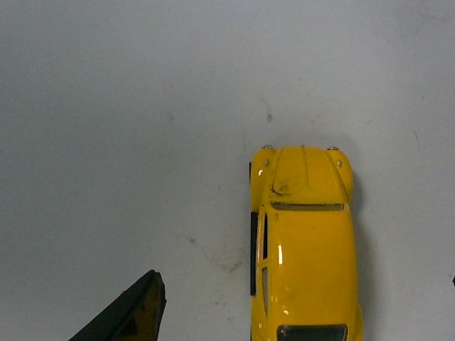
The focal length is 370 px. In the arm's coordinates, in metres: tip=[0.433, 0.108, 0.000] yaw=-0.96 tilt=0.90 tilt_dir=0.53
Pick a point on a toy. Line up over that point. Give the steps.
Toy: pixel (306, 326)
Going straight down, the gripper lands at: (275, 287)
Error right in the picture ≈ 0.012 m
Error up in the picture ≈ -0.013 m
Picture right, in the arm's axes = (cos(yaw), sin(yaw)) = (cos(-0.96), sin(-0.96)) = (0.574, -0.819)
Picture up, in the arm's axes = (-sin(yaw), cos(yaw)) = (0.819, 0.574)
Move = error right × picture right + error up × picture up = 0.012 × (0.574, -0.819) + (-0.013) × (0.819, 0.574) = (-0.004, -0.017) m
Goal = tip + move = (0.433, 0.108) + (-0.004, -0.017) = (0.429, 0.091) m
Length of the move = √((-0.004)² + (-0.017)²) = 0.017 m
Lined up to begin with (within 0.02 m)? 0.017 < 0.02, so yes
